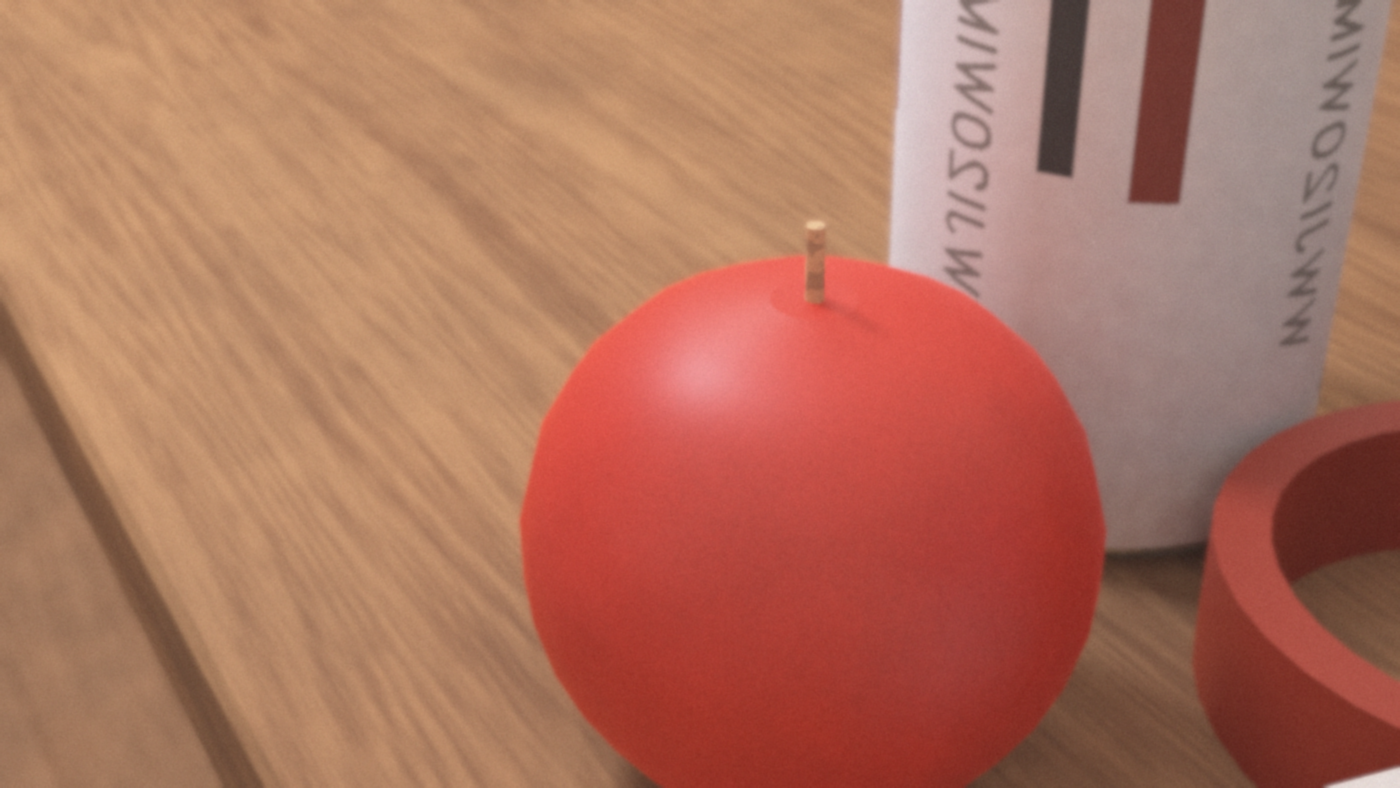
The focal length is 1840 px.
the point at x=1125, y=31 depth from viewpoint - 25.4 cm
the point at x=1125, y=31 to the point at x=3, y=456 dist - 175.8 cm
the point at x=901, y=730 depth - 21.8 cm
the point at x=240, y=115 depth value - 47.3 cm
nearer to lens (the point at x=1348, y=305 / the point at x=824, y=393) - the point at x=824, y=393
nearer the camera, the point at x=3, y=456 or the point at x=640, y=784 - the point at x=640, y=784
